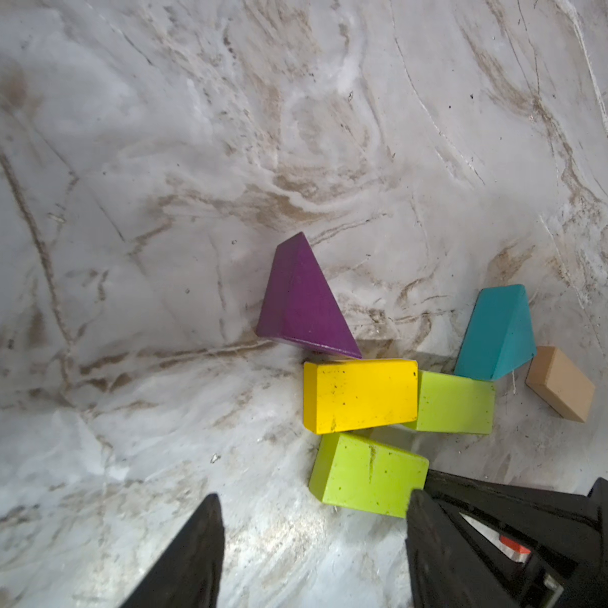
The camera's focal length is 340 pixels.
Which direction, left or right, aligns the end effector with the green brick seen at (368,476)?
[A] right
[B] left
A
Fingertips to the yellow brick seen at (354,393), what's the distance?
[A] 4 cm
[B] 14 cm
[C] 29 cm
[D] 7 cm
D
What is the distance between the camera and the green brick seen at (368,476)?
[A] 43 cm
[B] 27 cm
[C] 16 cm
C
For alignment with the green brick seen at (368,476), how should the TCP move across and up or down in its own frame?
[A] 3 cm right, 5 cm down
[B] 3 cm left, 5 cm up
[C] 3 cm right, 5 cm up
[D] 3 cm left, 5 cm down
A
